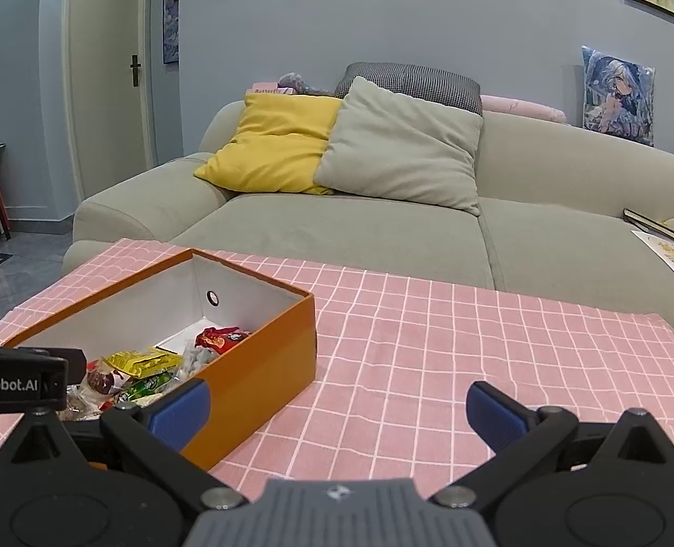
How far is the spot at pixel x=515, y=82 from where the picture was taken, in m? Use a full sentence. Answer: Along the camera's viewing axis, the spot at pixel x=515, y=82 is 1.207 metres out.
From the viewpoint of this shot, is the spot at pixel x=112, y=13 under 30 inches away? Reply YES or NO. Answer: NO
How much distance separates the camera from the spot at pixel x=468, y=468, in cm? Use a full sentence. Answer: Looking through the camera, the spot at pixel x=468, y=468 is about 32.7 centimetres away.
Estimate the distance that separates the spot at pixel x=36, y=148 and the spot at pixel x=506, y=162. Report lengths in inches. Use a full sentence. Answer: Measured point to point, the spot at pixel x=36, y=148 and the spot at pixel x=506, y=162 are 91.5 inches apart.
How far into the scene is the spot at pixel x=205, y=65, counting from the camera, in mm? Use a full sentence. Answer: The spot at pixel x=205, y=65 appears at a camera distance of 1408 millimetres.
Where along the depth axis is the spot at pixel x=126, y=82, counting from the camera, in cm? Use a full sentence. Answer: Measured from the camera, the spot at pixel x=126, y=82 is 218.7 centimetres away.
